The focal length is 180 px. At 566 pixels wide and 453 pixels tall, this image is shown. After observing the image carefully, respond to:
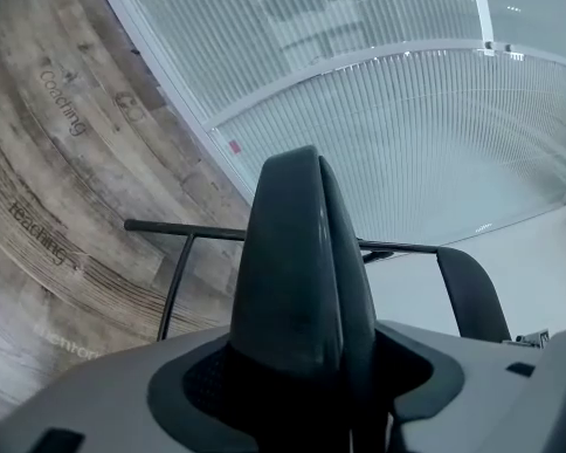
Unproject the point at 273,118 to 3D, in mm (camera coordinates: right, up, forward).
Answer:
(-47, 406, 622)

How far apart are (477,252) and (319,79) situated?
1.515m

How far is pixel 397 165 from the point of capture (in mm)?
673

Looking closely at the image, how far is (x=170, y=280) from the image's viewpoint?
43.9cm

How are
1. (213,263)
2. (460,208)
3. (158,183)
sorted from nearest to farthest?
1. (158,183)
2. (213,263)
3. (460,208)

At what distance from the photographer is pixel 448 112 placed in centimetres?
45.8

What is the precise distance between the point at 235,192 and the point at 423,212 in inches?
40.56

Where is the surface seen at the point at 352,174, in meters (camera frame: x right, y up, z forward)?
(0.308, 0.238, 0.744)

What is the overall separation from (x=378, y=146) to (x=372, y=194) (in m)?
0.247

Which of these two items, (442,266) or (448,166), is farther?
(448,166)

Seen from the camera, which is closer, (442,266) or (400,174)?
(442,266)

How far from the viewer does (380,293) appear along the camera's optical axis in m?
1.154

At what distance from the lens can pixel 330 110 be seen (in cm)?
57.2

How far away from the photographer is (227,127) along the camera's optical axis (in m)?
0.655

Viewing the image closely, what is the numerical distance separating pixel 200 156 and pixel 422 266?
59.47 inches

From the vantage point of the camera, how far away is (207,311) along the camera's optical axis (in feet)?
1.666

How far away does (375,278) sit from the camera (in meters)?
1.225

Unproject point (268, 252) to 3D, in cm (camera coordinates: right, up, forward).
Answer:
(-0.8, -1.4, 9.9)

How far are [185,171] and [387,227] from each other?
1.046m

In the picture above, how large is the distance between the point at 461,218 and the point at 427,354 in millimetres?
1328

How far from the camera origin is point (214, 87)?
0.559 meters

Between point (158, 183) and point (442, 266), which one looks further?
point (158, 183)

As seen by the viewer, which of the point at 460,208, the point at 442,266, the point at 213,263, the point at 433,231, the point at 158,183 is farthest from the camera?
the point at 433,231
